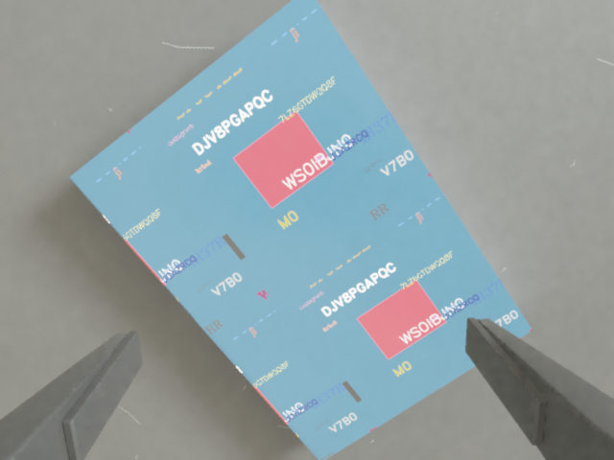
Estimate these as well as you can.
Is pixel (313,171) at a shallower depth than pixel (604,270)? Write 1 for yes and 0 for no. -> 1
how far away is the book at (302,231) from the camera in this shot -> approximately 21.5 cm
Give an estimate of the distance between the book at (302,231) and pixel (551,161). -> approximately 13.3 cm
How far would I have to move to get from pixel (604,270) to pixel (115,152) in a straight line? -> approximately 25.9 cm
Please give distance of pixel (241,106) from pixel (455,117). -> approximately 10.5 cm
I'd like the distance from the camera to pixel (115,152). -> approximately 20.3 cm
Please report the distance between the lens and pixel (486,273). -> approximately 22.4 cm
